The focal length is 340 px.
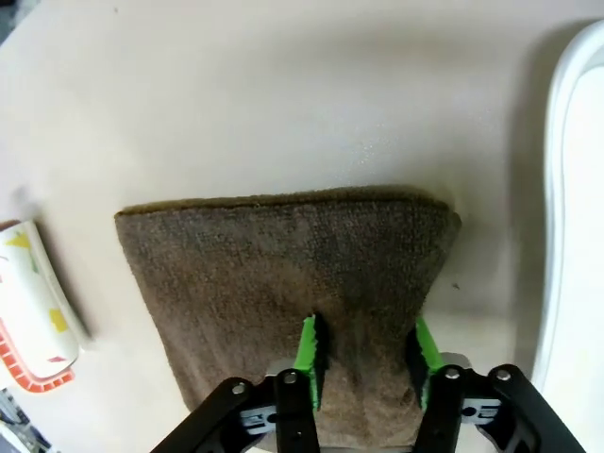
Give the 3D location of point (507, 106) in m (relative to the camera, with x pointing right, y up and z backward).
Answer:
(0.076, 0.047, -0.102)

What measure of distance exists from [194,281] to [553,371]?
0.618ft

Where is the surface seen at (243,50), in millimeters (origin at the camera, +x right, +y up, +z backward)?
(-21, 73, -120)

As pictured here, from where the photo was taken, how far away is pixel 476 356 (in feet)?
0.464

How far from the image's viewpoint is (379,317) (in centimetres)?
13.6

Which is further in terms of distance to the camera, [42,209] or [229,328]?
[42,209]

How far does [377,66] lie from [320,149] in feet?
0.125

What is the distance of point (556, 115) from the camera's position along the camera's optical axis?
0.093m

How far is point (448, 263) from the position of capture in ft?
0.425

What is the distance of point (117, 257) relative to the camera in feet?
0.594

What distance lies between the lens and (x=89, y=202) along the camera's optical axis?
0.567 ft

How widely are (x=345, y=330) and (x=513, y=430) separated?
0.083m

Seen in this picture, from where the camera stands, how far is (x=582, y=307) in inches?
4.62

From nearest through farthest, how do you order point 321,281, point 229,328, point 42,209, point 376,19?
point 376,19, point 321,281, point 229,328, point 42,209

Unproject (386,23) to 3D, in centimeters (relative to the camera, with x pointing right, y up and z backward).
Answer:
(3.2, 7.6, -10.3)

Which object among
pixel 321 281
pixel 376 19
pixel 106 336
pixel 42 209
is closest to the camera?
pixel 376 19

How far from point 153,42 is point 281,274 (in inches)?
4.65

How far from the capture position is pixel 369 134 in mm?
121

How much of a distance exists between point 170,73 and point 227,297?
10.5 centimetres

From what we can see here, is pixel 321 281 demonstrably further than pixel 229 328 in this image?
No

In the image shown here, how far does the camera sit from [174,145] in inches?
5.68

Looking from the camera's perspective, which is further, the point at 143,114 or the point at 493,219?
the point at 143,114
